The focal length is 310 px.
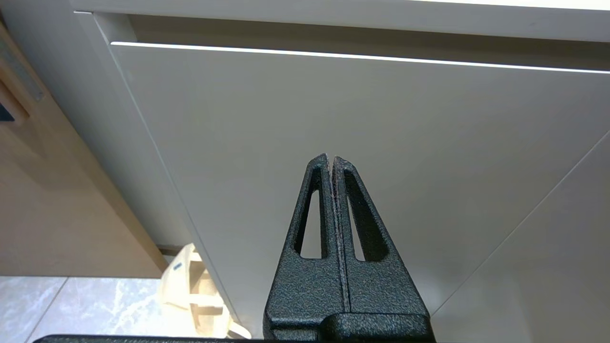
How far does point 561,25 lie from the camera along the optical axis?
0.174 metres

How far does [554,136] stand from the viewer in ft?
0.760

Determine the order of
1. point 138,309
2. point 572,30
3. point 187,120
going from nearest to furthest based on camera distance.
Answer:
point 572,30, point 187,120, point 138,309

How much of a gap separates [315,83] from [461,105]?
104mm

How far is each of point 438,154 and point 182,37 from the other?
0.211m

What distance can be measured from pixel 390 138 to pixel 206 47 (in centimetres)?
15.0

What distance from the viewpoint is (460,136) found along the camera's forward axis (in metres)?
0.237

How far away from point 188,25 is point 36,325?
97.6 centimetres

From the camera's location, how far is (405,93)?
213 millimetres

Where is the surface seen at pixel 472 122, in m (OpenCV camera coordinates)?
(0.123, -0.039, 0.226)

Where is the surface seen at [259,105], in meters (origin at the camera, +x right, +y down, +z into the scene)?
(-0.034, -0.053, 0.230)

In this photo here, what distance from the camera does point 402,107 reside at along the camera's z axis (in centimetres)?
22.3

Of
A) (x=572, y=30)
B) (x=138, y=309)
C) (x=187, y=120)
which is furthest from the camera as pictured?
(x=138, y=309)

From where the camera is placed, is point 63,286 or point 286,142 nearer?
point 286,142

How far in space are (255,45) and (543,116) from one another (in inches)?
8.21

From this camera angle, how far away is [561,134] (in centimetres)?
23.0

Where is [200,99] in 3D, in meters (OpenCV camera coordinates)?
(-0.078, -0.057, 0.231)

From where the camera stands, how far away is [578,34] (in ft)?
0.579

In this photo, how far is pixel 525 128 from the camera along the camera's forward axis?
0.748ft

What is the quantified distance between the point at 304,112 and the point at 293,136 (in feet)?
0.084

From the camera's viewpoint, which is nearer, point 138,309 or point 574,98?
point 574,98

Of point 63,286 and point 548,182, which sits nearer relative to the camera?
point 548,182

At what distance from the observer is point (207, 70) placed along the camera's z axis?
0.697 ft
